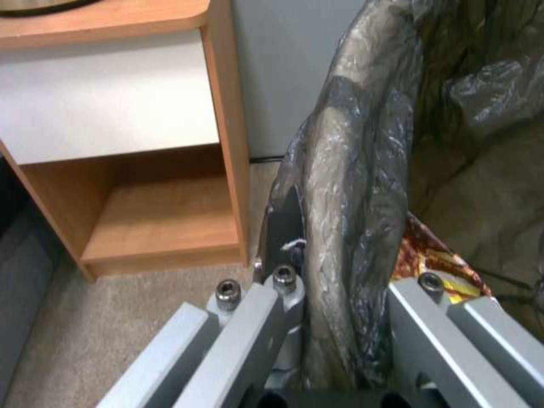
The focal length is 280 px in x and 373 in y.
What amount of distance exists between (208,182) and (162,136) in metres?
0.288

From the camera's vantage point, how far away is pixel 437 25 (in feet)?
0.526

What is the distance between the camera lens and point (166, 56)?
0.391m

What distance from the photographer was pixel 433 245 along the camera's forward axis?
0.675 feet

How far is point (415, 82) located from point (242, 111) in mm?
641

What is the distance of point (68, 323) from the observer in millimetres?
607

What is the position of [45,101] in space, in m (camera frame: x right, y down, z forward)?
(-0.347, -0.121, 0.419)

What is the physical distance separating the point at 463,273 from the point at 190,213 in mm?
596

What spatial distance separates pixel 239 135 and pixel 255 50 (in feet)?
0.617

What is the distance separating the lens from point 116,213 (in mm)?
701

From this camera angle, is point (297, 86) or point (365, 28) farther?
point (297, 86)

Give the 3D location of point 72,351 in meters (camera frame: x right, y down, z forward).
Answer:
(-0.414, 0.225, 0.571)

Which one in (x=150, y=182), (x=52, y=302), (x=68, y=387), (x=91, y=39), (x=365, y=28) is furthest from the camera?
(x=150, y=182)

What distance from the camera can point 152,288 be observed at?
2.111ft

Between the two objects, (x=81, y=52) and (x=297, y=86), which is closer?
(x=81, y=52)

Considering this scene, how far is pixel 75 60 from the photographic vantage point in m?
0.387

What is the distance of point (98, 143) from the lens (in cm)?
46.1

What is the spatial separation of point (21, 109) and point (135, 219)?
0.298m

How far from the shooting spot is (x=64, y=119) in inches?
17.16

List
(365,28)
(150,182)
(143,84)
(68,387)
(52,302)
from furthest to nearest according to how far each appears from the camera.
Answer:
(150,182), (52,302), (68,387), (143,84), (365,28)

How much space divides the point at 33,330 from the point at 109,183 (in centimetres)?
30.0

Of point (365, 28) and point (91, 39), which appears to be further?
point (91, 39)

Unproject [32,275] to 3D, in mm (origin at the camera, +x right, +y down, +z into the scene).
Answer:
(-525, 113, 602)
